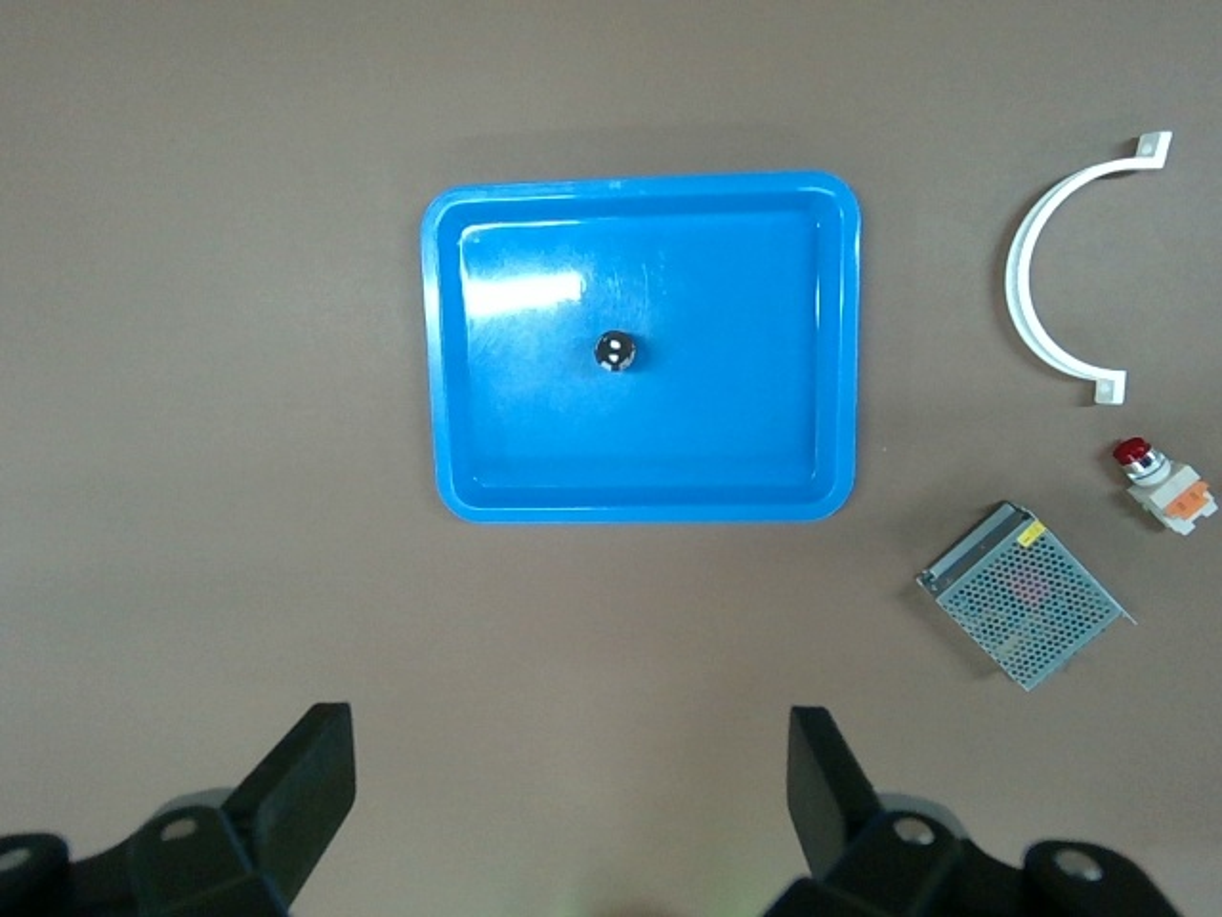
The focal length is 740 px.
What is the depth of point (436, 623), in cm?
65.7
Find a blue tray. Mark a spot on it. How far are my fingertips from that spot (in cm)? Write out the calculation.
Where the fingertips would meet: pixel (570, 746), depth ≈ 16.4 cm
Blue tray: pixel (722, 276), depth ≈ 58.8 cm
Ahead = object depth - fingertip depth = 58.8 - 16.4 = 42.4 cm
Right of the fingertips ≈ 9.4 cm
Down from the fingertips ≈ -21.4 cm
Total distance = √(ahead² + right² + down²) = √(42.4² + 9.4² + (-21.4)²) = 48.4 cm
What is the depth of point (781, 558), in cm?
62.5
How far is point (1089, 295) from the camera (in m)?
0.57
